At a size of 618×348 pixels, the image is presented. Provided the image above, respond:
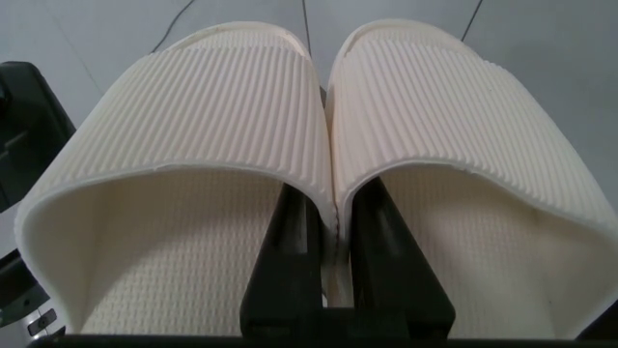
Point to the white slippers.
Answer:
(424, 115)

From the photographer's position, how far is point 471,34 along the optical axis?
41.1 cm

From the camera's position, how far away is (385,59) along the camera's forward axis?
125mm
